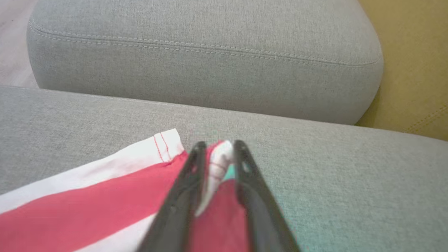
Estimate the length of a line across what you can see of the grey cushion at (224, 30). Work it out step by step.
Actual span ~ 50.5 cm
Endpoints: (35, 8), (380, 49)
Span in the image = sqrt((380 - 35)**2 + (49 - 8)**2) = 347 px
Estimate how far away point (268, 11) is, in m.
0.282
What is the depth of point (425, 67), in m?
0.281
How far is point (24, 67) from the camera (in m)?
0.641
